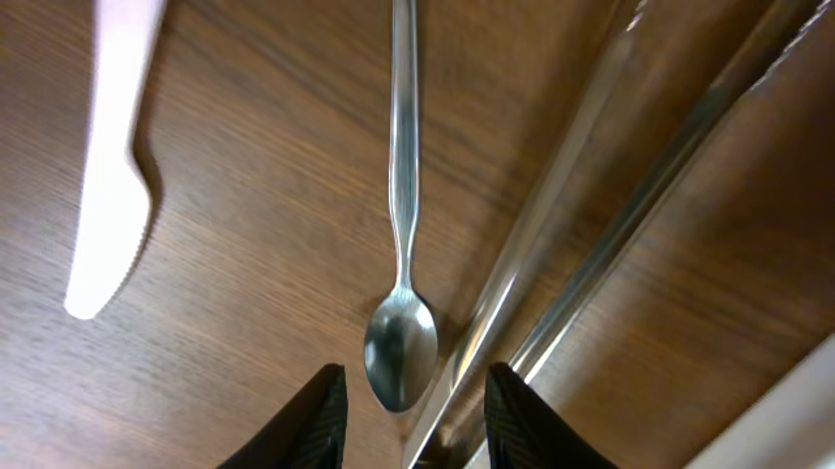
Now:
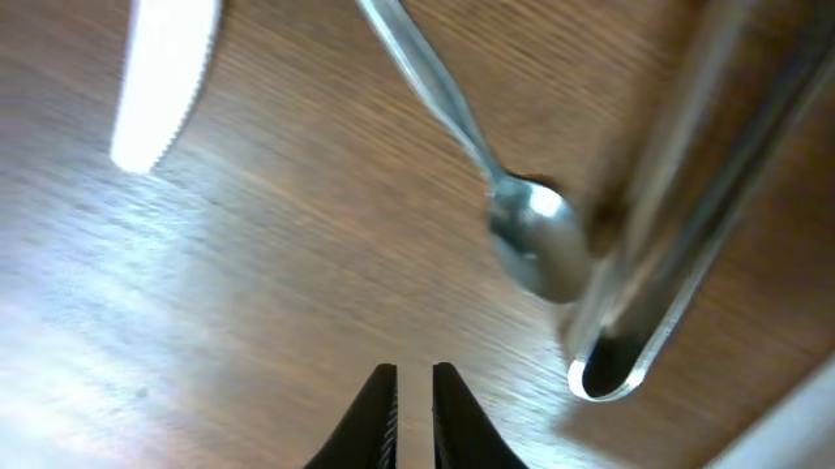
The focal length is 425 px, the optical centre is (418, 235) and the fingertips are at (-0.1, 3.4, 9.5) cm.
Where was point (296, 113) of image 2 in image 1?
[219, 282]
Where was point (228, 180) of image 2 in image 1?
[165, 327]
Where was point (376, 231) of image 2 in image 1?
[290, 370]
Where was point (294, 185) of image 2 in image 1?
[220, 333]
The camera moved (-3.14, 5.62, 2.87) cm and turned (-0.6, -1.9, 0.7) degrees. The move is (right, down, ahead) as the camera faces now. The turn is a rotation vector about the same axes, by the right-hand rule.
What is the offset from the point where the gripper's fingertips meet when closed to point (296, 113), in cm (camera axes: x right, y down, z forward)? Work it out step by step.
Same point in image 1: (219, 282)
Lens distortion: small
Without the rotation = (219, 282) rotated by (0.6, 1.9, -0.7) degrees = (237, 279)
Shift in y = 279 − 113 = 166 px
Pixels from centre = 279 − 235 = 44 px
Depth = (focal length × move down − pixels from centre × move ahead) / shift = (425 × 5.62 − 44 × 2.87) / 166 = (2388.5 − 126.28) / 166 = 2262.22 / 166 = 13.6 cm
Right of the camera = (x − centre x) × depth / focal length = (296 − 418) × 13.6 / 425 = -3.9 cm
Down from the camera = (y − centre y) × depth / focal length = (113 − 235) × 13.6 / 425 = -3.9 cm
Offset = (right, down, depth) − fingertips = (-3.9, -3.9, 13.6) − (-0.1, 3.4, 9.5) = (-3.8, -7.3, 4.1) cm
Is that point where the fingertips would close? no
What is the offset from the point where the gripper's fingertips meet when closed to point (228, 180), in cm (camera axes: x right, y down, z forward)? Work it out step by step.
Same point in image 1: (165, 327)
Lens distortion: small
Without the rotation = (165, 327) rotated by (0.6, 1.9, -0.7) degrees = (185, 324)
Shift in y = 324 − 180 = 144 px
Pixels from centre = 324 − 235 = 89 px
Depth = (focal length × move down − pixels from centre × move ahead) / shift = (425 × 5.62 − 89 × 2.87) / 144 = (2388.5 − 255.43) / 144 = 2133.07 / 144 = 14.8 cm
Right of the camera = (x − centre x) × depth / focal length = (228 − 418) × 14.8 / 425 = -6.6 cm
Down from the camera = (y − centre y) × depth / focal length = (180 − 235) × 14.8 / 425 = -1.9 cm
Offset = (right, down, depth) − fingertips = (-6.6, -1.9, 14.8) − (-0.1, 3.4, 9.5) = (-6.5, -5.3, 5.3) cm
Is that point where the fingertips would close? no
